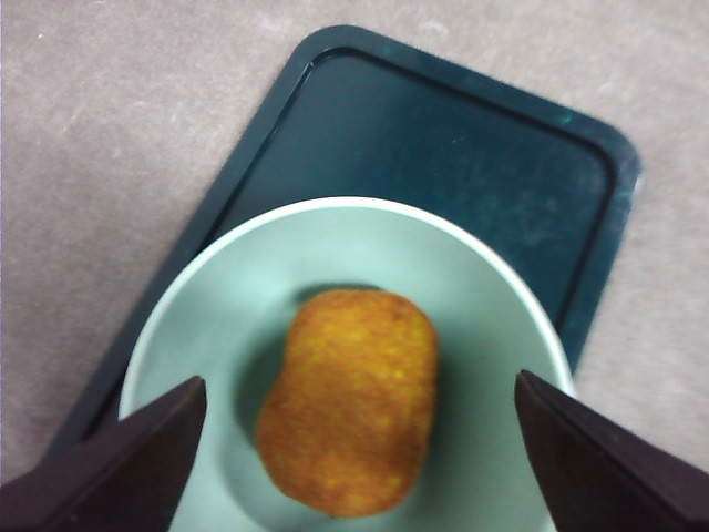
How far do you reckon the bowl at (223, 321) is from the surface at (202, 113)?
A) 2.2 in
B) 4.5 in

B) 4.5 in

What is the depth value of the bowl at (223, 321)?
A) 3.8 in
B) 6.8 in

B) 6.8 in

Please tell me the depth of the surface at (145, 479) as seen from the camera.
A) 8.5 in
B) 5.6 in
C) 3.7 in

C) 3.7 in

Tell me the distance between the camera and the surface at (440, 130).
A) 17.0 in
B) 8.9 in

B) 8.9 in

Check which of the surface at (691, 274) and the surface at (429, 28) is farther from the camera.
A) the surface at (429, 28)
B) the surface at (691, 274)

A) the surface at (429, 28)

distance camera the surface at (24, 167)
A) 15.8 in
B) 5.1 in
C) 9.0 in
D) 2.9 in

C) 9.0 in

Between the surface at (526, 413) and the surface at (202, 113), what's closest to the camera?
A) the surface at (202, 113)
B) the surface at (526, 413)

B) the surface at (526, 413)

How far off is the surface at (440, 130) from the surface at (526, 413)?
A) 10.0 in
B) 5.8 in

B) 5.8 in

